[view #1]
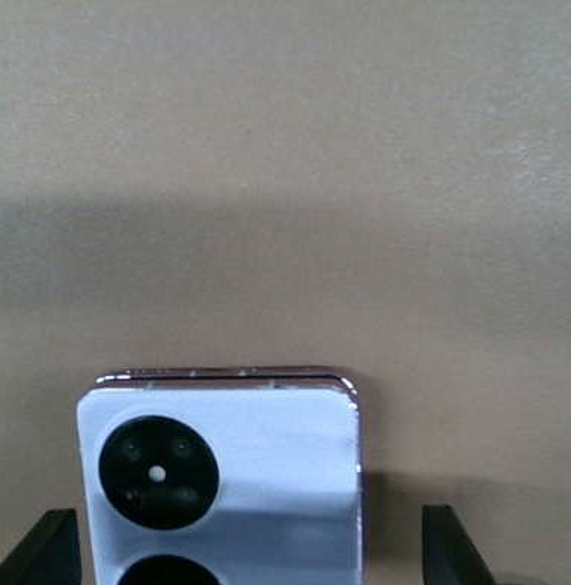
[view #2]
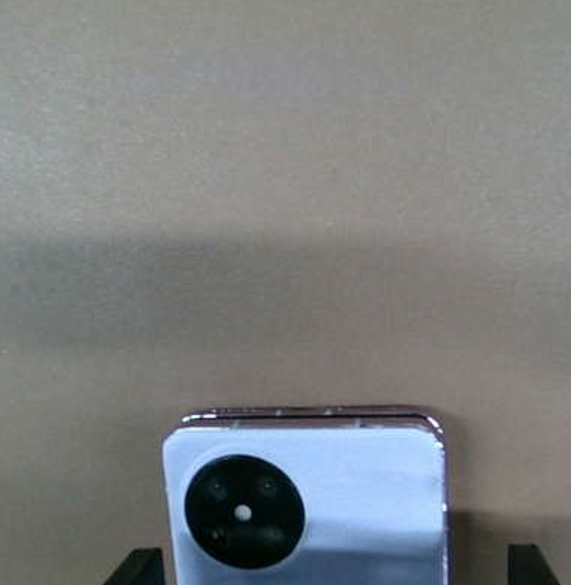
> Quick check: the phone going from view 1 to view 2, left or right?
right
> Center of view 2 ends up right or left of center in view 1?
left
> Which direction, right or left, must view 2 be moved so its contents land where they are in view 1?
left
